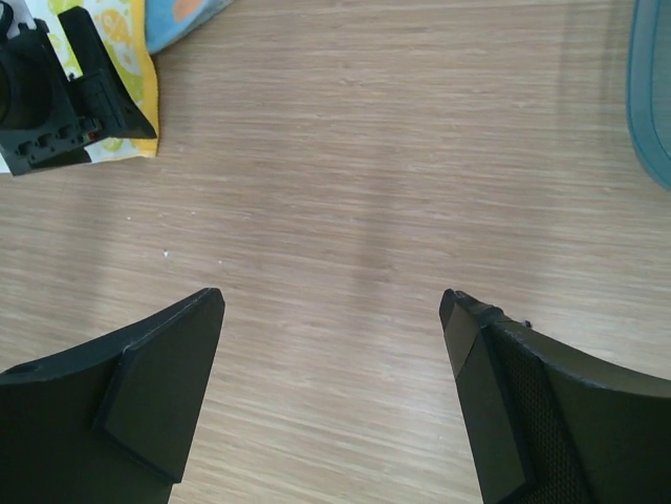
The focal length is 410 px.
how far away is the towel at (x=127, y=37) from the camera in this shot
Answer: Looks like 43.2 centimeters.
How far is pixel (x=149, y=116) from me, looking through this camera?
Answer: That's 43.9 centimeters.
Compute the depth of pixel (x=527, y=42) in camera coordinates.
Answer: Around 34.9 centimeters.
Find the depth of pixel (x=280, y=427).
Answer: It's about 38.5 centimeters away.
